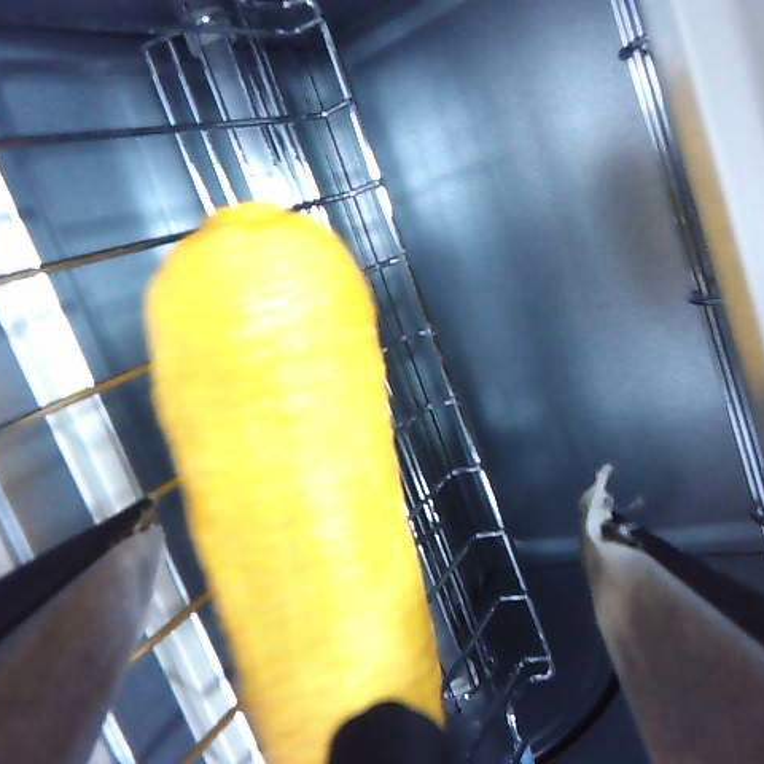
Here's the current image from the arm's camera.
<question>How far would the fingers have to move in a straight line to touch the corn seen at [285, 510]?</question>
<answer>2.4 centimetres</answer>
